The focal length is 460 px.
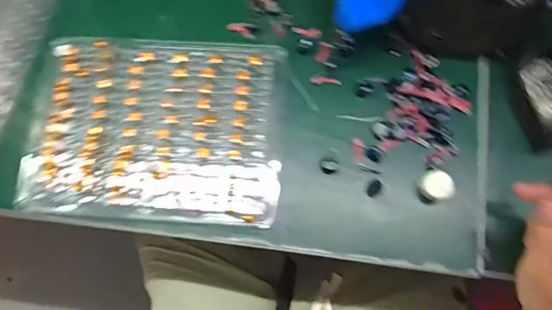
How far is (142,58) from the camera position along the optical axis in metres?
0.516

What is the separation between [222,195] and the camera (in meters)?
0.481

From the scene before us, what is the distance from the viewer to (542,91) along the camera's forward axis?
485mm

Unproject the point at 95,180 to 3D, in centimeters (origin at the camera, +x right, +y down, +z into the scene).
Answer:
(-18.9, 2.7, 48.6)

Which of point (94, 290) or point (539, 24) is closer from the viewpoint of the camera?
point (539, 24)

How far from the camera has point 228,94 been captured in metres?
0.499

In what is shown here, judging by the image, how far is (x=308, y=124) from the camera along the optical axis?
491mm

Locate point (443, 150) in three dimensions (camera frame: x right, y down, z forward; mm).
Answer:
(172, -5, 477)

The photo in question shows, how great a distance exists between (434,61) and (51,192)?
1.399 ft

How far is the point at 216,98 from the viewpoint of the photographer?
0.500 metres

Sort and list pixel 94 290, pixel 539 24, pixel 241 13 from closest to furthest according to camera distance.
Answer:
pixel 539 24
pixel 241 13
pixel 94 290

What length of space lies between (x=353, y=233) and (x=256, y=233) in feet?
0.323

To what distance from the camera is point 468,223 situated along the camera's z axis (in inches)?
18.11

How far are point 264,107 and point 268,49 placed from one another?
70 mm

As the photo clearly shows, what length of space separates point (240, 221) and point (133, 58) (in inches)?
8.60

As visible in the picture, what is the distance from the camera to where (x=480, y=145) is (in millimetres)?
477

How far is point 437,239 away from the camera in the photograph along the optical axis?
0.462m

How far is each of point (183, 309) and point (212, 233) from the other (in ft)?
0.787

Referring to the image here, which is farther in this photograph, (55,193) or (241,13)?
(241,13)

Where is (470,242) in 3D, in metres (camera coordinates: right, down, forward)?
(0.191, 0.086, 0.456)

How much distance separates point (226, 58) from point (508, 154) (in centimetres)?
31.3

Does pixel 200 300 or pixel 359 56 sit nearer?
pixel 359 56

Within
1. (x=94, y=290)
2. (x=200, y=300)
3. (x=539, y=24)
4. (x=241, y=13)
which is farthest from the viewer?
(x=94, y=290)
